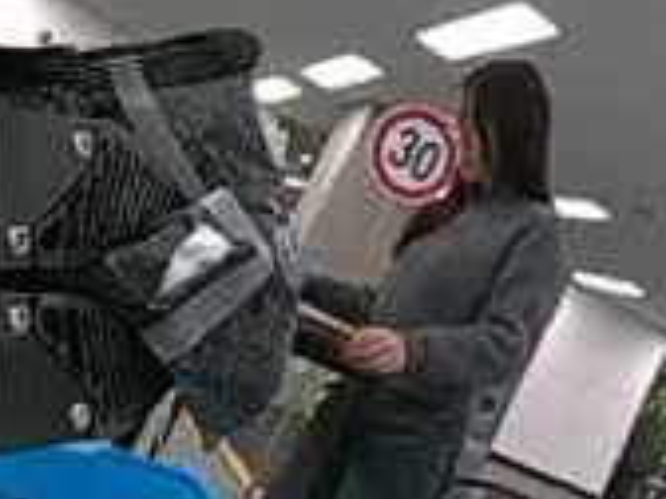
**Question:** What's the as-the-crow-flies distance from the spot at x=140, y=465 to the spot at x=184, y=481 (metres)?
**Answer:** 0.03 m

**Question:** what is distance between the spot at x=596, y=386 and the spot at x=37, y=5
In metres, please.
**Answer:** 4.91 m

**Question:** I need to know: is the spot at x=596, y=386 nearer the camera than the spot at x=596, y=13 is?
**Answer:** no

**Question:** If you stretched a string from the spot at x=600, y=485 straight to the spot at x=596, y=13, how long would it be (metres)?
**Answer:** 3.84 m

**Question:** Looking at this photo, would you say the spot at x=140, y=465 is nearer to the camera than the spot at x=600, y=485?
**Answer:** yes

